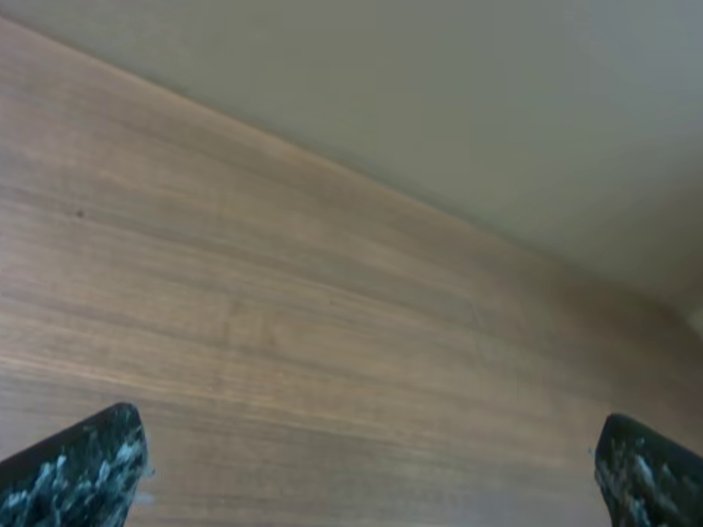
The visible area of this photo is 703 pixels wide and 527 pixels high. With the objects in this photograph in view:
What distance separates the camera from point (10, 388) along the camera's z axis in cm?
27.3

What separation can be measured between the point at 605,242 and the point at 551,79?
1.120 ft

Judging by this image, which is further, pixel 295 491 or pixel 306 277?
pixel 306 277

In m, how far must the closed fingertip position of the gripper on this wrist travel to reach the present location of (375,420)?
0.300

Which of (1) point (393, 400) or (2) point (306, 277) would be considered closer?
(1) point (393, 400)

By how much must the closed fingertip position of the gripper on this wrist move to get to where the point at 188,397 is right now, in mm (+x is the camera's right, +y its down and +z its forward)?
(-112, 55, 224)

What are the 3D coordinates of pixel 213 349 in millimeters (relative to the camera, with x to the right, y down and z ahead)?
(-101, 63, 354)

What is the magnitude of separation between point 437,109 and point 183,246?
36.8cm

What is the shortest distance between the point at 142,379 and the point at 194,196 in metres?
0.198

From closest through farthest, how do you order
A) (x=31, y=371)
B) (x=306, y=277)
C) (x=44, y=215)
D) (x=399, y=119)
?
(x=31, y=371), (x=44, y=215), (x=306, y=277), (x=399, y=119)

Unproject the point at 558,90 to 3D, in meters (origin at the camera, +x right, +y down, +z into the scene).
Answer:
(0.267, -0.223, 0.595)

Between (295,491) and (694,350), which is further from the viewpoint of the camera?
(694,350)

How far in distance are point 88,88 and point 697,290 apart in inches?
42.22

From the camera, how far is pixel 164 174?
0.456 meters

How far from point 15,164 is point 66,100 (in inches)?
4.36

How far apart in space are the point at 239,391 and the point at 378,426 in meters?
0.115

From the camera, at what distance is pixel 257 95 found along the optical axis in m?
0.579

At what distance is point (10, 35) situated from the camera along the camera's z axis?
1.589 ft

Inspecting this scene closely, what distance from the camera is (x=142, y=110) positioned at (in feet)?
1.664

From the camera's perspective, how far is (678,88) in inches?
23.78

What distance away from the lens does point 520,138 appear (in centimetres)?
64.2

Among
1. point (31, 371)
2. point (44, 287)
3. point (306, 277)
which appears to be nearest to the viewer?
point (31, 371)

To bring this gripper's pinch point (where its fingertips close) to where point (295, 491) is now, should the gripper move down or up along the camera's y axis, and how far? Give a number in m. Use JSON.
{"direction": "down", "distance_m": 0.114}

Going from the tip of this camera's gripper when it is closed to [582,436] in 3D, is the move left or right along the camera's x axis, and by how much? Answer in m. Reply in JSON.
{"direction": "right", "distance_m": 0.245}

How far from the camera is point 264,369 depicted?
363 millimetres

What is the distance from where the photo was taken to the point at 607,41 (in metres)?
0.555

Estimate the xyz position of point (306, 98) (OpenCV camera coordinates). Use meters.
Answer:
(-0.054, -0.201, 0.585)
